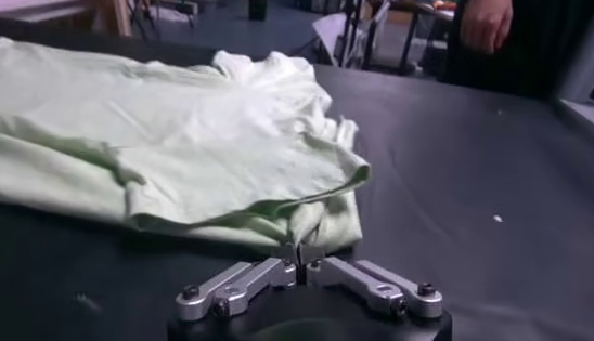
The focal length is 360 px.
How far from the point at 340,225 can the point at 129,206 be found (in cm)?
15.3

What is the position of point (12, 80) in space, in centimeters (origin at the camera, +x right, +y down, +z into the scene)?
(-34.6, -10.9, 41.2)

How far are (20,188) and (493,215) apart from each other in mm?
378

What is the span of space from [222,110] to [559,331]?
345mm

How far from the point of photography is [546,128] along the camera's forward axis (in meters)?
0.484

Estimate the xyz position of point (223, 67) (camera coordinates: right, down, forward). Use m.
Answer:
(-0.107, -0.150, 0.515)

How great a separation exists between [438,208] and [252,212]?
0.530 ft

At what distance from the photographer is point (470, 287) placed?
0.242m

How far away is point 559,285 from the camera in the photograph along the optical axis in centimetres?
25.3

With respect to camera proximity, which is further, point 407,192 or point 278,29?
point 278,29

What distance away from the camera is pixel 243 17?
4.990m

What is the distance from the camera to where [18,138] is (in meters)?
0.307

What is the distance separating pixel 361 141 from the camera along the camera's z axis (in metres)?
0.399

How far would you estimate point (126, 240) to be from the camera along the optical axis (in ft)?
0.785

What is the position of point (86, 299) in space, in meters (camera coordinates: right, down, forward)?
(-0.122, 0.074, 0.200)

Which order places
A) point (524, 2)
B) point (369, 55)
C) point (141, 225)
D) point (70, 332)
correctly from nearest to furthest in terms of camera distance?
point (70, 332) → point (141, 225) → point (524, 2) → point (369, 55)

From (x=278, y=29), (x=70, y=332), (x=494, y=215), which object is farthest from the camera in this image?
(x=278, y=29)

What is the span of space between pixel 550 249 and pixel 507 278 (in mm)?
61

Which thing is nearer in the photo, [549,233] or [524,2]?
[549,233]

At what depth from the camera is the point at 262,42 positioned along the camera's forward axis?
3.987m

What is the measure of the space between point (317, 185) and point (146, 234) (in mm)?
135

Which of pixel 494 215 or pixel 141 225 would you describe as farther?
pixel 494 215

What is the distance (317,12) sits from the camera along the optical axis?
5.995 m
